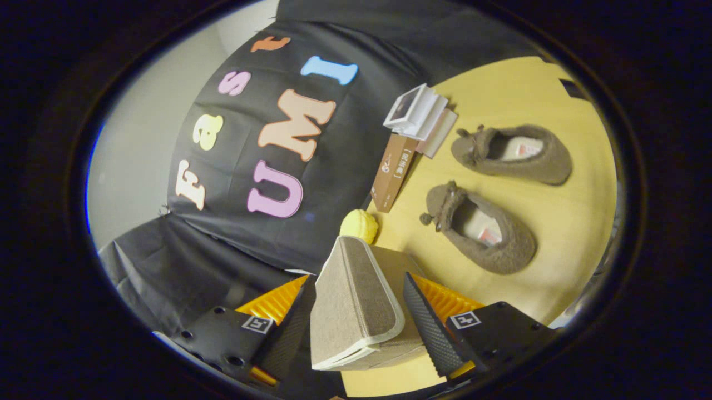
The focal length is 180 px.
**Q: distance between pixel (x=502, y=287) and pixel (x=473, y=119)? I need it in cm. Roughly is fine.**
The distance is about 42 cm.

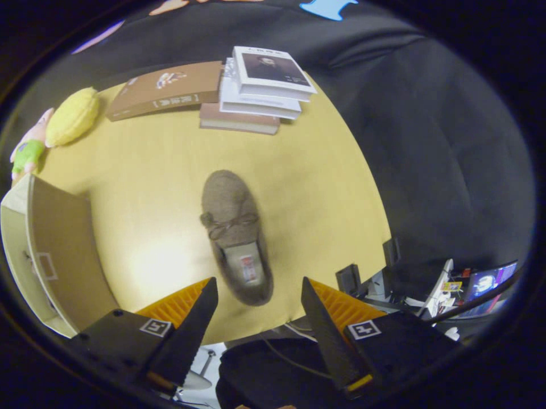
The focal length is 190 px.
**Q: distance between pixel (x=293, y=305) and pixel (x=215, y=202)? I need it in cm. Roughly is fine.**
The distance is about 26 cm.

